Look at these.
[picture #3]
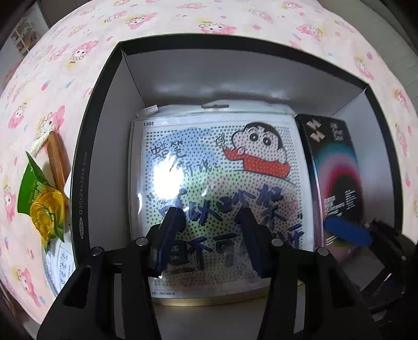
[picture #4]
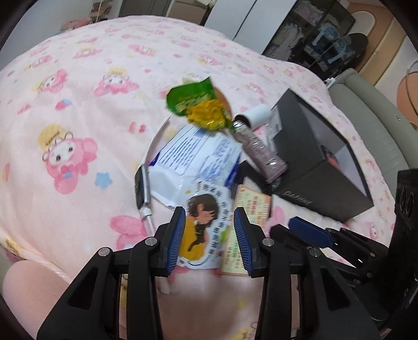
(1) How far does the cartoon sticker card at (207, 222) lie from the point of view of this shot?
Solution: about 16.4cm
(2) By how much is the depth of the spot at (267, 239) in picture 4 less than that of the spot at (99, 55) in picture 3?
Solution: 20.1cm
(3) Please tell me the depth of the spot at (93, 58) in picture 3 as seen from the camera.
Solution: about 27.6cm
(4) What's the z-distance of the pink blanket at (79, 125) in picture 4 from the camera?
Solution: about 16.0cm
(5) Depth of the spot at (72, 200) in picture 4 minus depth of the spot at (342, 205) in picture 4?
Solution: about -12.8cm
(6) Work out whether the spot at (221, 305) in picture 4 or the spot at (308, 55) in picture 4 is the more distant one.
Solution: the spot at (308, 55) in picture 4
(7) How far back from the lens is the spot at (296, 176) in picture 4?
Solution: about 21.6cm
